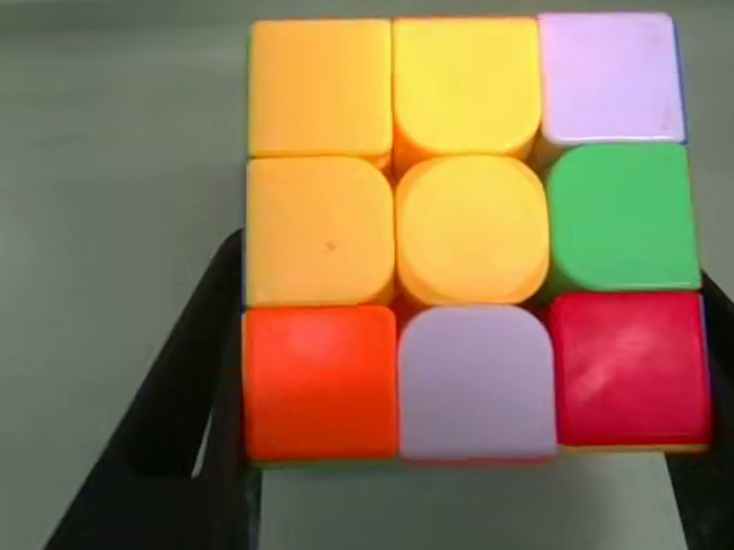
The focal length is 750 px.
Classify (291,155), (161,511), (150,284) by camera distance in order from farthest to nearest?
(150,284), (291,155), (161,511)

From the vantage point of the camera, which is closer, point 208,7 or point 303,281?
point 303,281

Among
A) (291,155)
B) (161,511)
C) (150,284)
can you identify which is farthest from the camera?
(150,284)

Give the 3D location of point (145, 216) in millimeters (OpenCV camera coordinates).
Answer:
(-44, -11, 148)

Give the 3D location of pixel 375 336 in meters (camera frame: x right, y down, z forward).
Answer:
(0.001, 0.008, 0.096)

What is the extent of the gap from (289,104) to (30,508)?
9.1 centimetres

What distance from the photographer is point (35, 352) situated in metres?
0.143

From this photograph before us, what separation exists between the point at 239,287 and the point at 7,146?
7.0cm

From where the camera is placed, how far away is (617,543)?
13.9cm

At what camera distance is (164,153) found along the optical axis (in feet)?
0.493

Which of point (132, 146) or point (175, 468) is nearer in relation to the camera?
point (175, 468)

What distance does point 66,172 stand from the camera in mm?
149

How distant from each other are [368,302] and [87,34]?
0.096 metres

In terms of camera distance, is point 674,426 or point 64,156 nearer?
point 674,426

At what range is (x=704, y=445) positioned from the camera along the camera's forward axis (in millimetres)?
93

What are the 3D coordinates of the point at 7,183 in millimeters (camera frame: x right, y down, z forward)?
(-71, -18, 149)

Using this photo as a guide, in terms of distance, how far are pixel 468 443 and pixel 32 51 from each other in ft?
0.397

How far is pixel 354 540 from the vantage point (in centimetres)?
13.8

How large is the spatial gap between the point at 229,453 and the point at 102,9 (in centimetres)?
10.5

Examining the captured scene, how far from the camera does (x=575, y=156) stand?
10.1 centimetres

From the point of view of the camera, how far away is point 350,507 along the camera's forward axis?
139mm

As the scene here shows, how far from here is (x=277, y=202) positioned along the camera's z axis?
9.9 cm

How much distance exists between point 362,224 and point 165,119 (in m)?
0.071
